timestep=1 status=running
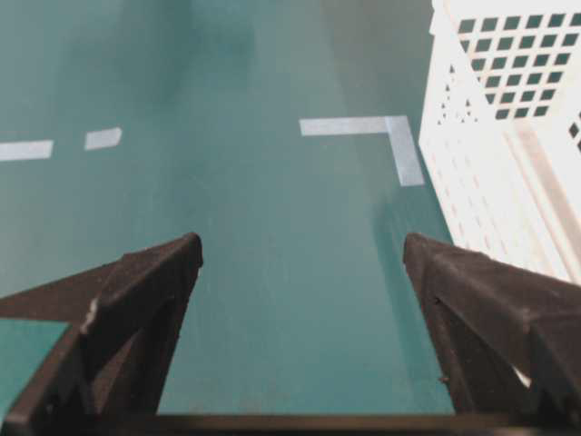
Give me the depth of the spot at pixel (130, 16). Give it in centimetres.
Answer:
55.0 cm
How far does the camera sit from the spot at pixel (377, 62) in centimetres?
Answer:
51.7 cm
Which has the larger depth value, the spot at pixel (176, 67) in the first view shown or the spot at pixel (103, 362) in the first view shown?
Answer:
The spot at pixel (176, 67) in the first view shown
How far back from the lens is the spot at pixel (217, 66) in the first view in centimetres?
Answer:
51.0 cm
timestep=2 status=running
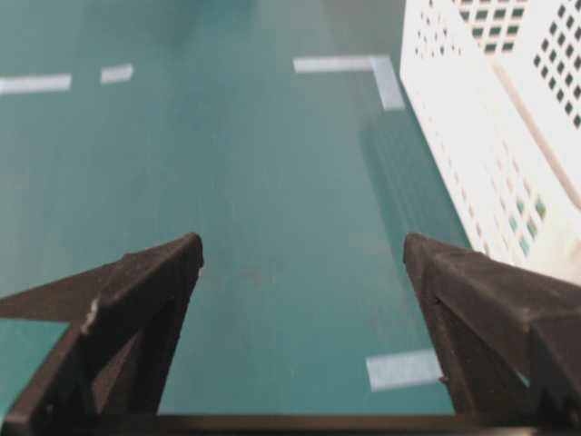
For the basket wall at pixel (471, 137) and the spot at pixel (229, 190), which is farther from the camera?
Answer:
The spot at pixel (229, 190)
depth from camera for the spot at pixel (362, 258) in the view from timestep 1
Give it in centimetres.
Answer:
39.8 cm
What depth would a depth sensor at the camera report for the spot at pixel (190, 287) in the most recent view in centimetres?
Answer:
14.6 cm
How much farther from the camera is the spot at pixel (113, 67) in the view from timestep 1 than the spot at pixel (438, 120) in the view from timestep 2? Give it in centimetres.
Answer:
7.7 cm
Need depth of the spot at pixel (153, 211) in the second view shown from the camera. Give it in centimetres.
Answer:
41.2 cm
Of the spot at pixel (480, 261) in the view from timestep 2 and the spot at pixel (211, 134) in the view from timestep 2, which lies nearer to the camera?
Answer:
The spot at pixel (480, 261) in the view from timestep 2
